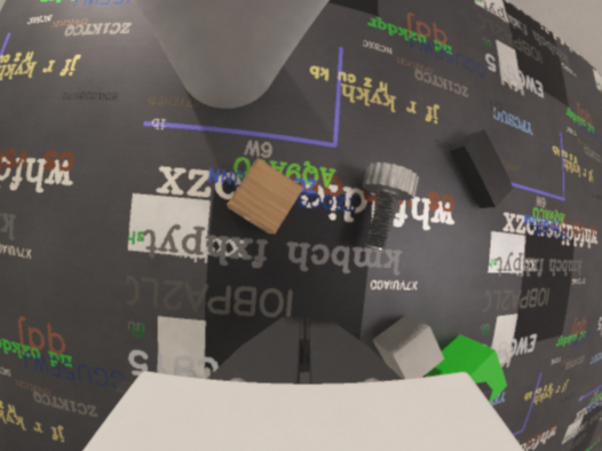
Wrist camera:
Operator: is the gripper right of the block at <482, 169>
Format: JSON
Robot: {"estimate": false}
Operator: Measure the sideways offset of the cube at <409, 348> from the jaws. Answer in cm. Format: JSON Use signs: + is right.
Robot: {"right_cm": 5.6}
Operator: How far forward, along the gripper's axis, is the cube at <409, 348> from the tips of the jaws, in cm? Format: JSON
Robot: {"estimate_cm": 1.9}
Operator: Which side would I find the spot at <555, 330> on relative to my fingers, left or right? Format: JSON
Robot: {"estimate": "right"}
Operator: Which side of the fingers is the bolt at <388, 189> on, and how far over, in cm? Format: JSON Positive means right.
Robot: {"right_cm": 4.3}
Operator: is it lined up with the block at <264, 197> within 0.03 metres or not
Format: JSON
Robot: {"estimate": false}
